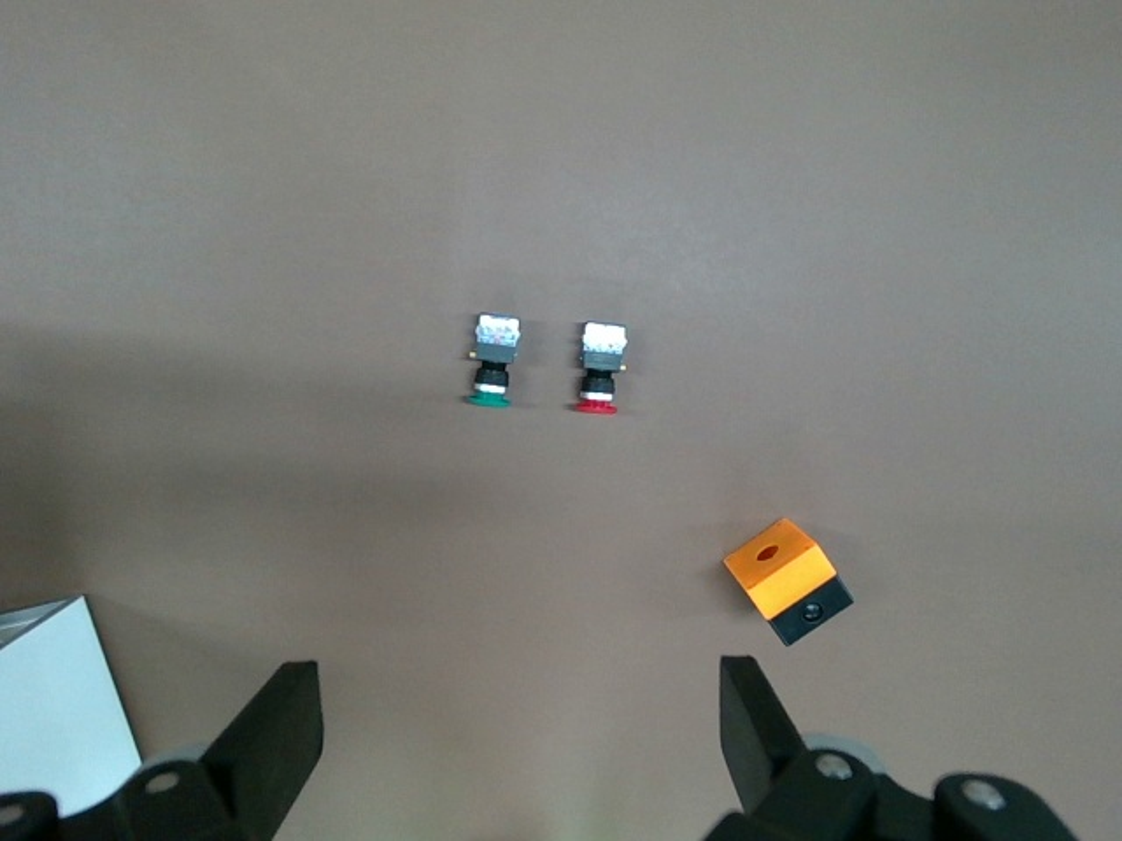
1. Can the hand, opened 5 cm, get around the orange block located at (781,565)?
no
